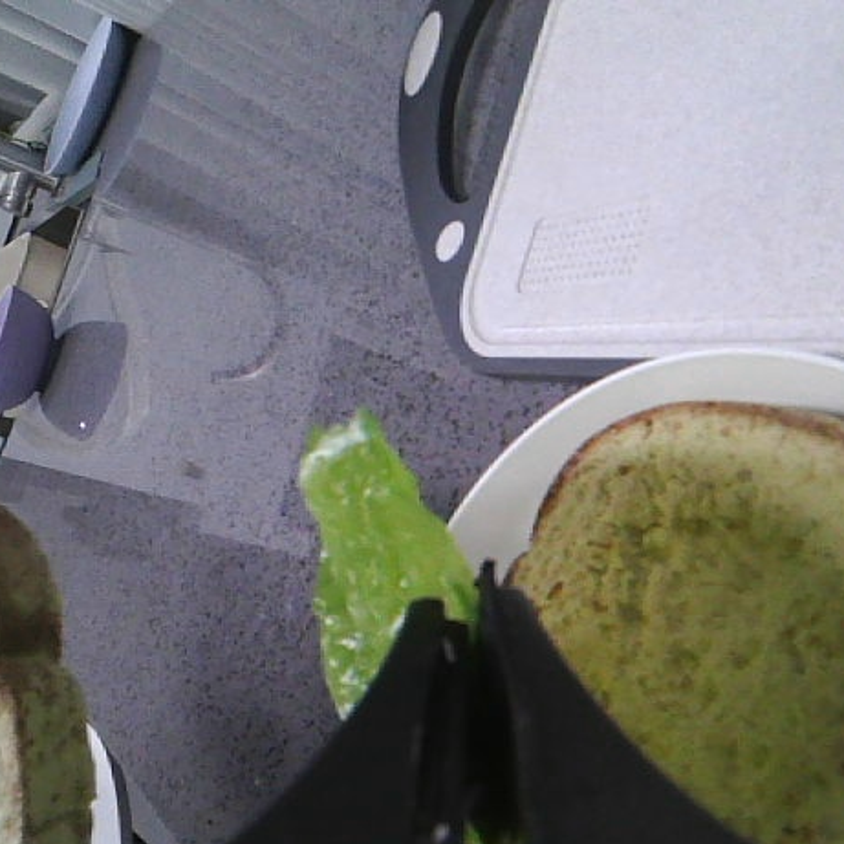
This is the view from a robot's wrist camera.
Aligning the TCP with the thick bread seen at (786, 603) requires a shift to the right.
The axial distance from the jaws to the plate seen at (493, 517) is 12 centimetres.
The forward offset of the thick bread seen at (786, 603) from the gripper's fingertips along the gripper's pointing direction is 3 centimetres.
